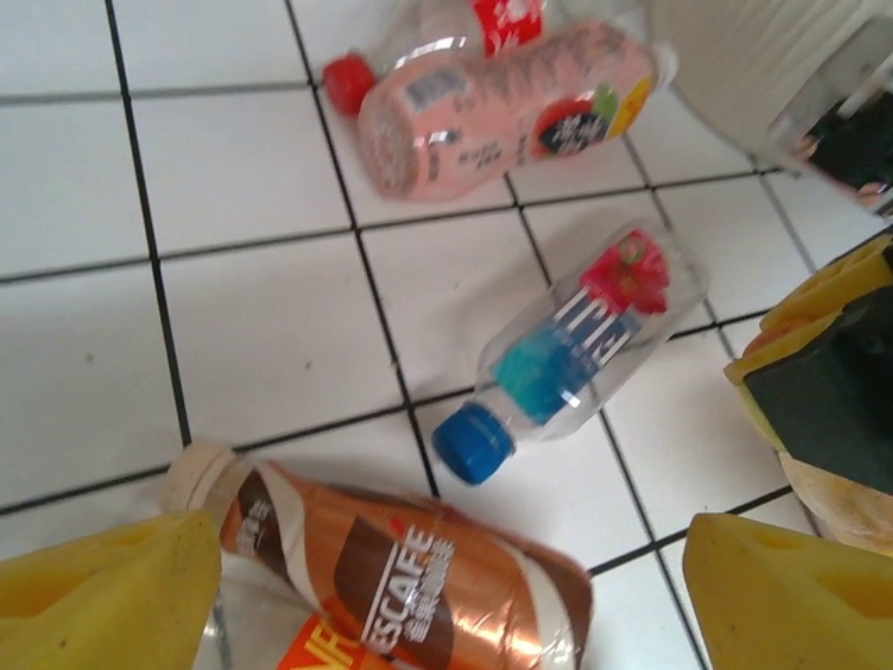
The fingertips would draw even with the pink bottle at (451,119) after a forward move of 208 millimeters.
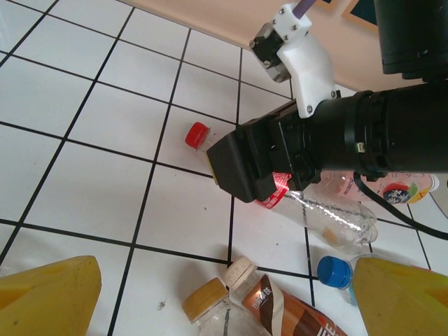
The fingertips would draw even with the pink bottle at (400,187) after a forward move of 254 millimeters.
